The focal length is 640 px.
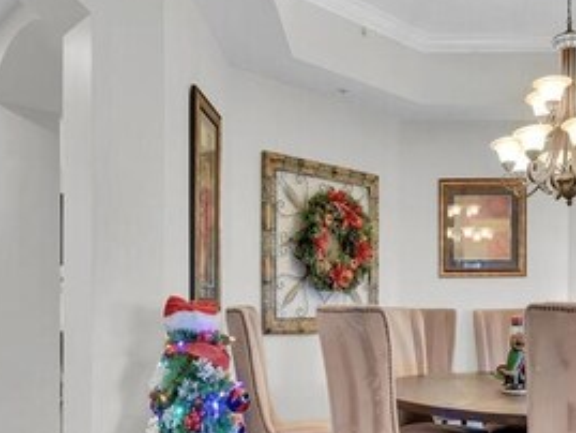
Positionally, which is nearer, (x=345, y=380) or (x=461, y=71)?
(x=345, y=380)

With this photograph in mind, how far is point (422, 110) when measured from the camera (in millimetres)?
4654

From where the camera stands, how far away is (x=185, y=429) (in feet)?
7.19

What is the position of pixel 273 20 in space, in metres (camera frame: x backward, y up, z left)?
(-3.41, 0.96, 0.05)

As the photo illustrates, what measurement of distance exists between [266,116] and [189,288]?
1639 mm

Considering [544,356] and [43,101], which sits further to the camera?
[43,101]

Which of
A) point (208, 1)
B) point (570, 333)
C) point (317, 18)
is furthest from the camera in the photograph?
point (317, 18)

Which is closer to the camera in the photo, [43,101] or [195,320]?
[195,320]

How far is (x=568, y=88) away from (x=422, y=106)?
5.05 ft

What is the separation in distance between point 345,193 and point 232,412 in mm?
2379

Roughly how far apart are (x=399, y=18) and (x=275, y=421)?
2.68 m

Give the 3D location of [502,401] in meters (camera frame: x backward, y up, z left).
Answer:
(-2.30, -0.71, -0.82)

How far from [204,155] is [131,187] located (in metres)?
0.62

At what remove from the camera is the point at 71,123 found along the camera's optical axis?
272cm

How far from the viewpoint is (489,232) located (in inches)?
184

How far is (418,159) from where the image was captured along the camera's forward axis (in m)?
4.85

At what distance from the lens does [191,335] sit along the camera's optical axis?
2.31 metres

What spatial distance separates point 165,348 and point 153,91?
103 centimetres

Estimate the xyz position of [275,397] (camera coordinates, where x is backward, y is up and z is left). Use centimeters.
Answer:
(-401, -117, 8)

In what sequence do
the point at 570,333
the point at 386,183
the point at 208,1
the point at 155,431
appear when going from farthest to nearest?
the point at 386,183 → the point at 208,1 → the point at 155,431 → the point at 570,333

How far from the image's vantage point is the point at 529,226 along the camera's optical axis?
464 cm

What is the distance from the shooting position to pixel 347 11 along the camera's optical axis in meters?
4.15

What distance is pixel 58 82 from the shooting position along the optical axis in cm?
363
